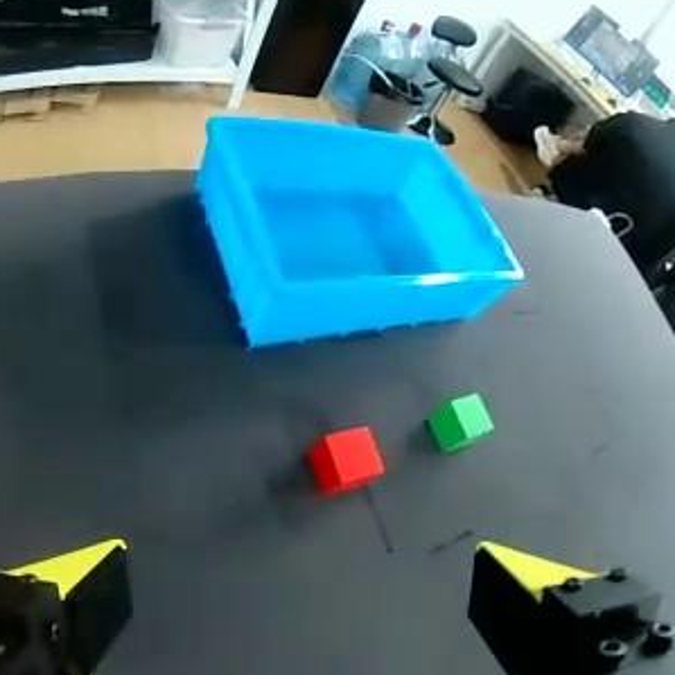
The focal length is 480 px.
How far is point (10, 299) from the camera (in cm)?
26.9
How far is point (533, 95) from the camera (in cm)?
219.5
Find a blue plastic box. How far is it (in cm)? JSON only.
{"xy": [346, 229], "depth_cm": 40.0}
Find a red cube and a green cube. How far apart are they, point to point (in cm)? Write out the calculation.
Red cube: at (346, 461), depth ≈ 26.7 cm
Green cube: at (461, 421), depth ≈ 30.9 cm
Gap in the image plane ≈ 8.5 cm
Depth gap = 30.9 − 26.7 = 4.2 cm
Distance = √(gap in the image plane² + depth gap²) = √(8.5² + 4.2²) = 9.5 cm
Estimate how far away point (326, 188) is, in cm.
40.9
